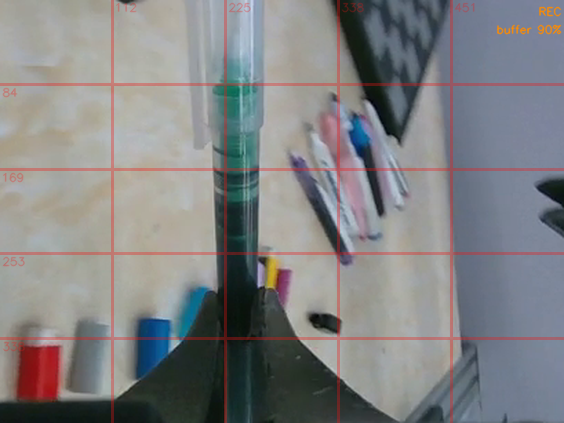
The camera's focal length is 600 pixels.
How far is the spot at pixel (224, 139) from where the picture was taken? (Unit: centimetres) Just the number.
12.0
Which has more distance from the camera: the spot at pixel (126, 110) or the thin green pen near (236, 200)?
spot at pixel (126, 110)
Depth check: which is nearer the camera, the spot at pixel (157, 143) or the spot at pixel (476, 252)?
spot at pixel (157, 143)
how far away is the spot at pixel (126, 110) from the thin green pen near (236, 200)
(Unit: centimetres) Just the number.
18.9
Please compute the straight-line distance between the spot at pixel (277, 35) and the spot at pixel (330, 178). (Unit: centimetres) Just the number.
11.7
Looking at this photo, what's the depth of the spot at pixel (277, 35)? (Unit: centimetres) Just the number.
43.5
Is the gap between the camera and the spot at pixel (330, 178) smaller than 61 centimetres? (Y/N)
Y
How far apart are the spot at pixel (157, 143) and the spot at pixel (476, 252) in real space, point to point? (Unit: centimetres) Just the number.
65.6
